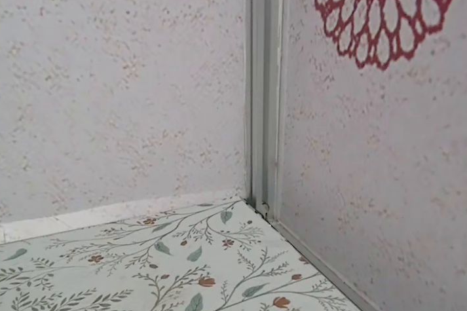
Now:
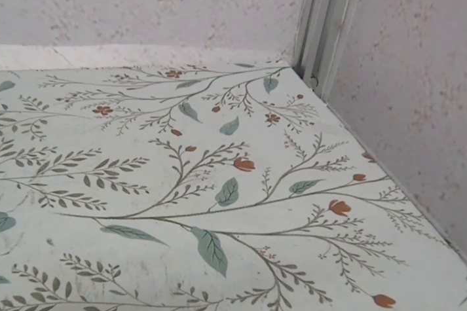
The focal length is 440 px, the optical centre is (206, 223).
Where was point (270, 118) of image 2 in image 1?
[226, 243]
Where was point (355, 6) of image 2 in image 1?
[283, 148]
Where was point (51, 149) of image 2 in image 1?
[58, 295]
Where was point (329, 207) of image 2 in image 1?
[273, 303]
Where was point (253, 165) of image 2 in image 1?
[213, 281]
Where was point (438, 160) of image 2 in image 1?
[361, 253]
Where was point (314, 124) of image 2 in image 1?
[261, 241]
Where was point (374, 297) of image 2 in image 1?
out of view
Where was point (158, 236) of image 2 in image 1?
out of view
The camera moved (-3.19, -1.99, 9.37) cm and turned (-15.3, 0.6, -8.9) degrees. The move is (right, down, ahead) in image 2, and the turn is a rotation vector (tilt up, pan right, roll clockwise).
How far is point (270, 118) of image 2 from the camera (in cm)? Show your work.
In image 1: (226, 243)
Lens distortion: small, but non-square pixels can throw off triangulation
Estimated depth ≈ 37.9 cm
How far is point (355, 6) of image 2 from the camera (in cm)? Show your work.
In image 1: (283, 148)
Lens distortion: small, but non-square pixels can throw off triangulation
Estimated depth ≈ 44.8 cm
